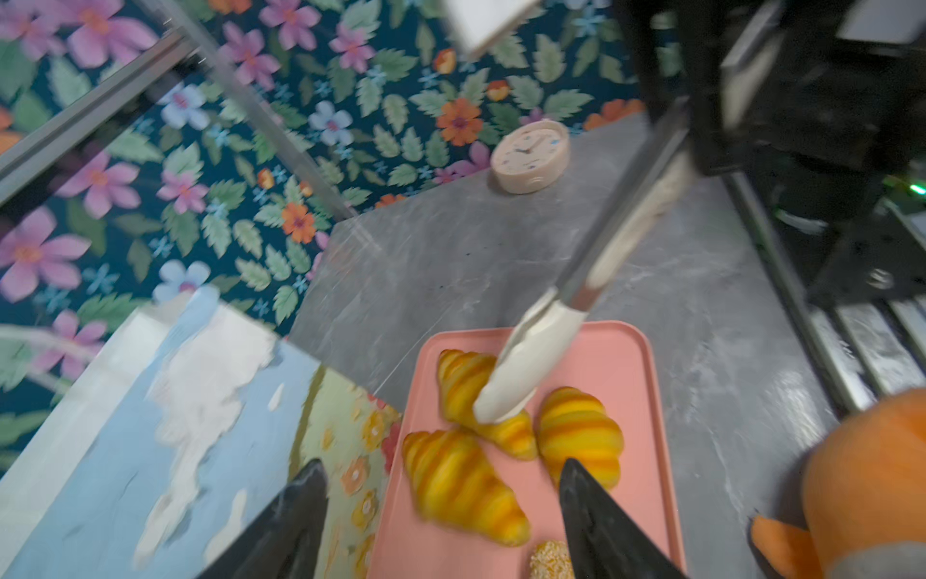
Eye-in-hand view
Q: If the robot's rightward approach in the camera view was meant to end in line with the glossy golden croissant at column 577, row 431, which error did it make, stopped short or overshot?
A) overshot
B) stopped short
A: B
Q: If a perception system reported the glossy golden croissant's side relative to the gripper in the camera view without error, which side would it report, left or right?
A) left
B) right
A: B
